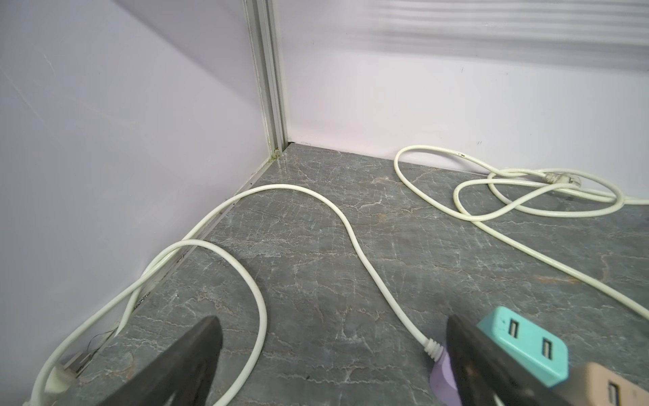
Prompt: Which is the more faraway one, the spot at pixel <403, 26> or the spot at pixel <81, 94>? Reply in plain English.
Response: It would be the spot at pixel <403, 26>.

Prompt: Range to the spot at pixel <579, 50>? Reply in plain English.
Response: 31.3 cm, roughly.

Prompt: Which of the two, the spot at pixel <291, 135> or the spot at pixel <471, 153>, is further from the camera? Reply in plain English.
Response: I'd go with the spot at pixel <291, 135>.

